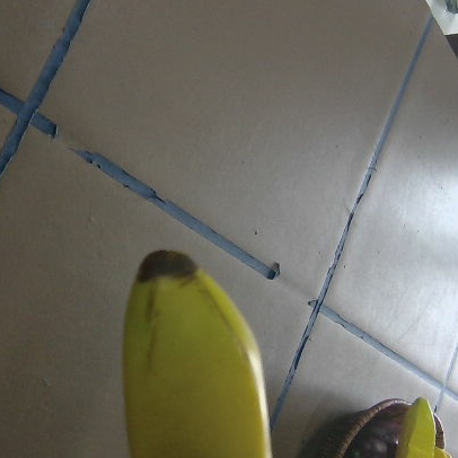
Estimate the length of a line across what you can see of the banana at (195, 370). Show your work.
Real size ≈ 3.5 cm
Edge pixels: (124, 376), (261, 365)
Size in the image = √((261 − 124)² + (376 − 365)²) = 137 px
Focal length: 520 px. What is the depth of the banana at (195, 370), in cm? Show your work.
Distance from the camera = focal length × real size ÷ size in the image = 520 × 3.5 ÷ 137 = 13.3 cm
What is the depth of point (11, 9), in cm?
34.2
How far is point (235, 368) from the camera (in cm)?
12.6
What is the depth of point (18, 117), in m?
0.354
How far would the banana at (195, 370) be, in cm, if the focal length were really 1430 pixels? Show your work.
Distance from the camera = focal length × real size ÷ size in the image = 1430 × 3.5 ÷ 137 = 36.5 cm
